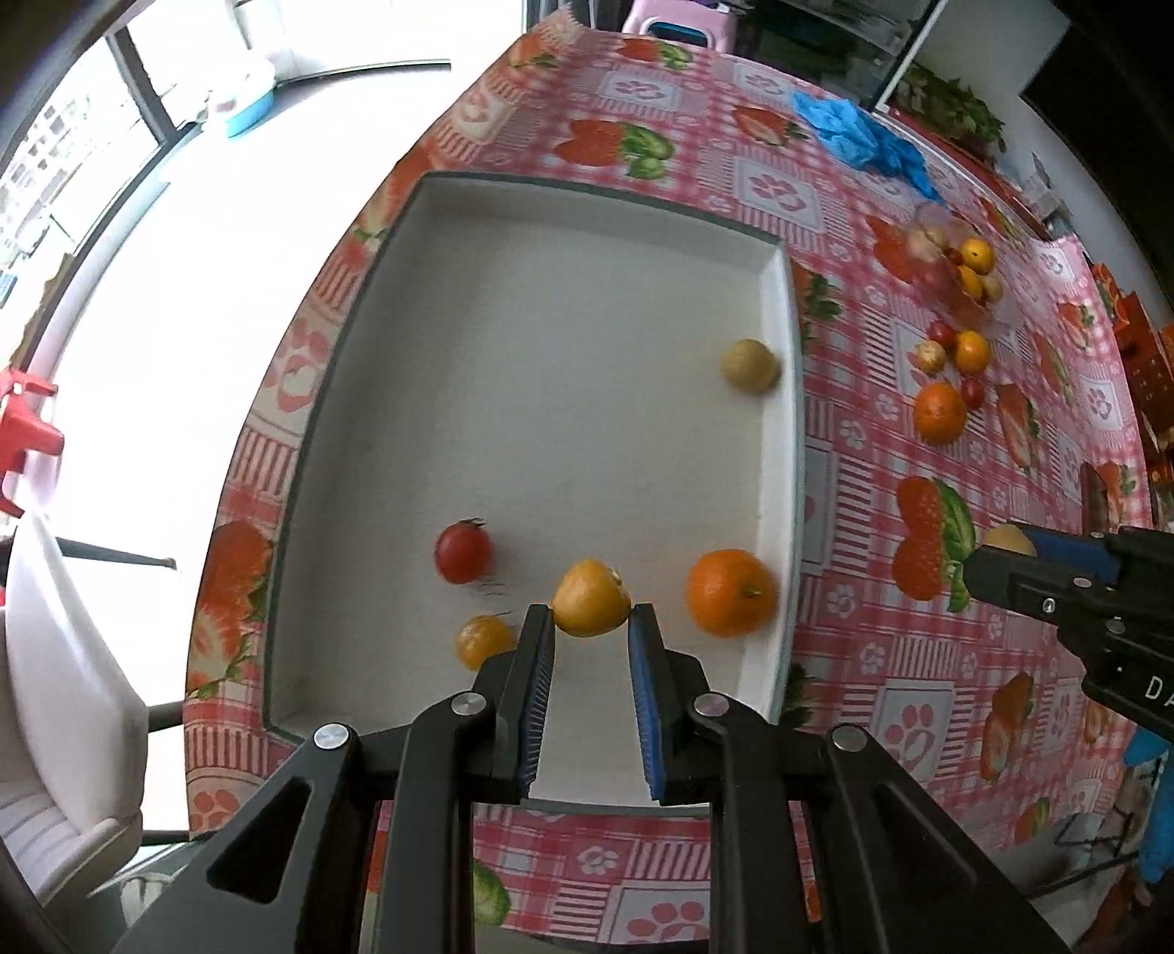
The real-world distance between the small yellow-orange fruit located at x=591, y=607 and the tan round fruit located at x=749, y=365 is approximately 0.15 meters.
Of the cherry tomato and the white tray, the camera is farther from the white tray.
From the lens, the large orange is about 0.17 meters away.
